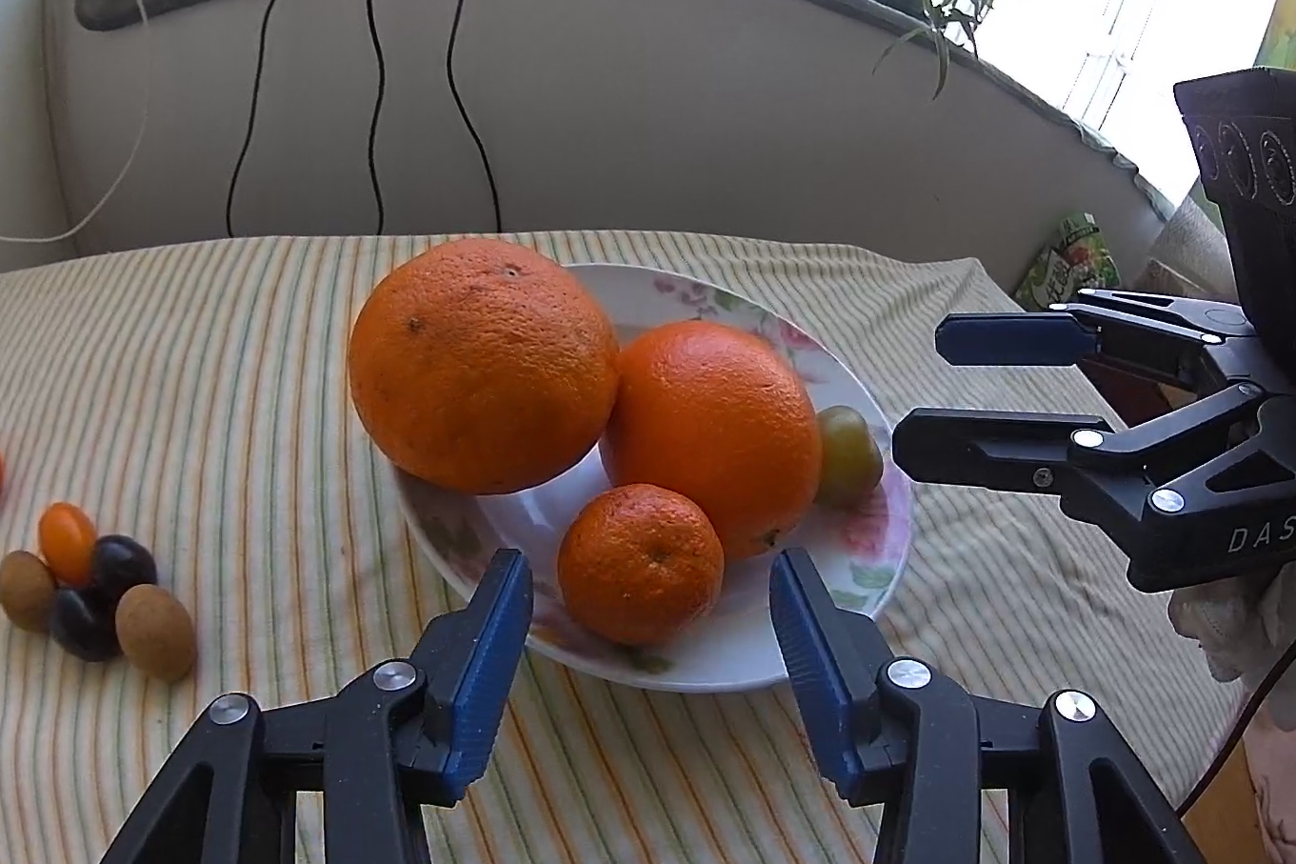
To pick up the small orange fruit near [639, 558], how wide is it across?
About 1.4 inches.
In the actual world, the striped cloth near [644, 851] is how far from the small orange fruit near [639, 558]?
Close to 3.2 inches.
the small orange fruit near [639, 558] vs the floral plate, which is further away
That's the floral plate.
